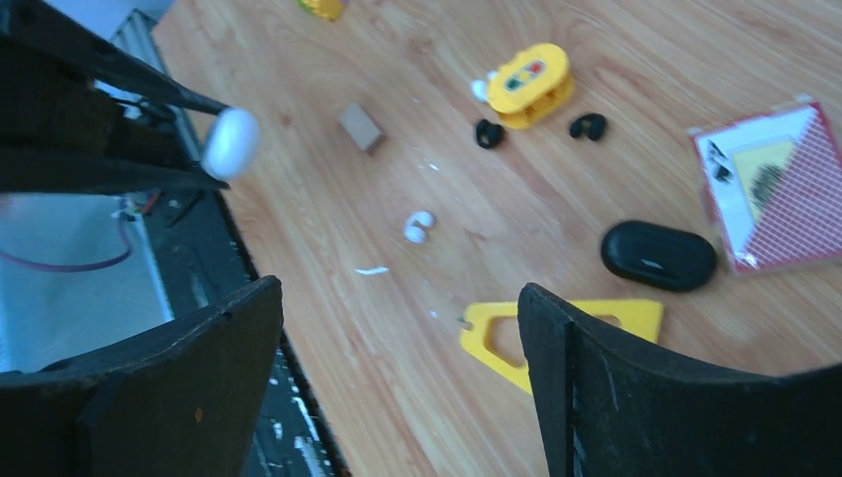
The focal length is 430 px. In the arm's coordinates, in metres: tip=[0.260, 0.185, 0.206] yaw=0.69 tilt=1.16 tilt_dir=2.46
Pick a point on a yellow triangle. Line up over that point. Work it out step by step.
Yellow triangle: pixel (638, 313)
Spot straight below the gripper: (518, 315)
Offset right in the picture ≈ 0.080 m
Offset up in the picture ≈ -0.002 m
Picture right, in the arm's axes = (cos(yaw), sin(yaw)) = (cos(0.69), sin(0.69)) = (0.771, 0.637)
Picture up, in the arm's axes = (-sin(yaw), cos(yaw)) = (-0.637, 0.771)
Move = offset right × picture right + offset up × picture up = 0.080 × (0.771, 0.637) + (-0.002) × (-0.637, 0.771) = (0.063, 0.049) m
Goal = tip + move = (0.260, 0.185) + (0.063, 0.049) = (0.323, 0.234) m
Length of the move = √(0.063² + 0.049²) = 0.080 m
Lined up before the move (within 0.02 m)? 0.080 ≥ 0.02, so no
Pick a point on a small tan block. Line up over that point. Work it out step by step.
Small tan block: pixel (366, 134)
Spot straight below the gripper: (518, 315)
Offset right in the picture ≈ -0.128 m
Offset up in the picture ≈ 0.170 m
Picture right, in the arm's axes = (cos(yaw), sin(yaw)) = (cos(0.69), sin(0.69)) = (0.771, 0.637)
Picture up, in the arm's axes = (-sin(yaw), cos(yaw)) = (-0.637, 0.771)
Move = offset right × picture right + offset up × picture up = -0.128 × (0.771, 0.637) + 0.170 × (-0.637, 0.771) = (-0.207, 0.050) m
Goal = tip + move = (0.260, 0.185) + (-0.207, 0.050) = (0.053, 0.235) m
Length of the move = √((-0.207)² + 0.050²) = 0.213 m
Lined up before the move (within 0.02 m)? 0.213 ≥ 0.02, so no
